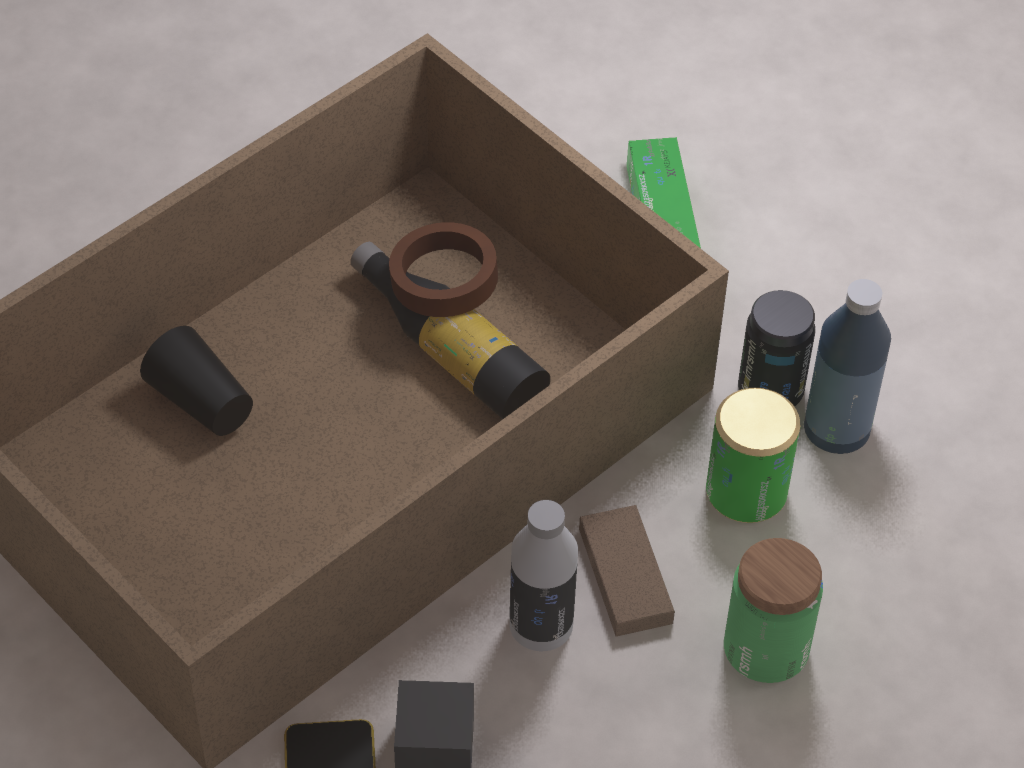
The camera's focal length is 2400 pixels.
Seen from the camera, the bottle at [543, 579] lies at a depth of 1.97 m.
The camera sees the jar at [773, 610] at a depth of 1.96 m.
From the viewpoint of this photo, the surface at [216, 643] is 1.86 m away.
